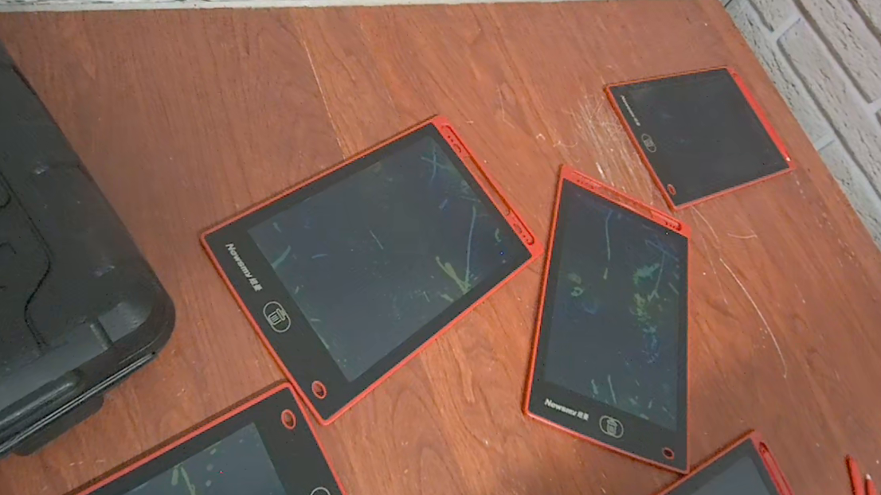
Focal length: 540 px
1. How long is the writing tablet at <610, 329> in reality?
216 millimetres
